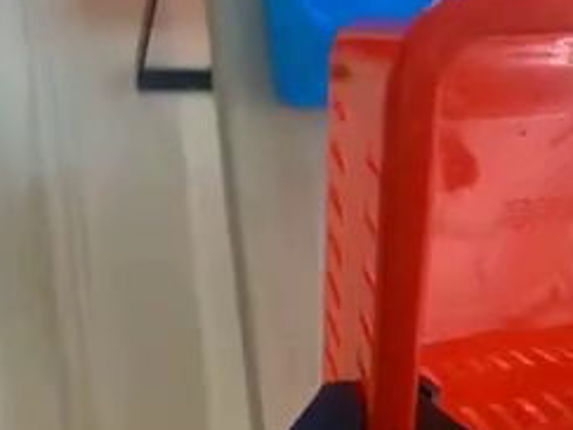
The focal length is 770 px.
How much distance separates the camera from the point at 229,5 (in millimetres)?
237

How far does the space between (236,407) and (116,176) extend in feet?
0.400

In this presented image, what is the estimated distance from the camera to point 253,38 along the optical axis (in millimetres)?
235

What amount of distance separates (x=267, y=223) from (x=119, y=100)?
182mm

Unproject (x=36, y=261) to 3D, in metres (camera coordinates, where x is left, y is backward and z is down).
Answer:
(0.111, -0.336, 0.021)

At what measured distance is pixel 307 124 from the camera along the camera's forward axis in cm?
23.2

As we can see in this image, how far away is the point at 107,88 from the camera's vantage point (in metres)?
0.374

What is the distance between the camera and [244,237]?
0.215 meters

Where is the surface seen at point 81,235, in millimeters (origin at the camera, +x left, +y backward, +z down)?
(93, -347, 10)

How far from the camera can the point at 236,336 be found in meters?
0.356

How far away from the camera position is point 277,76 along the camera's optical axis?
0.231 metres

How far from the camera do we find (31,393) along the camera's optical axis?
31.8 centimetres

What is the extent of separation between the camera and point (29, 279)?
1.092 feet

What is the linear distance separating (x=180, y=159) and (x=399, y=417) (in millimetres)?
304

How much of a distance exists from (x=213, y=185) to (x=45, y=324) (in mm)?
104

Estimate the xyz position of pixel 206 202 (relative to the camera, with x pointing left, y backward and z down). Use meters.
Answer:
(0.039, -0.372, -0.006)

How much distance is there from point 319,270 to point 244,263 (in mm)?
22
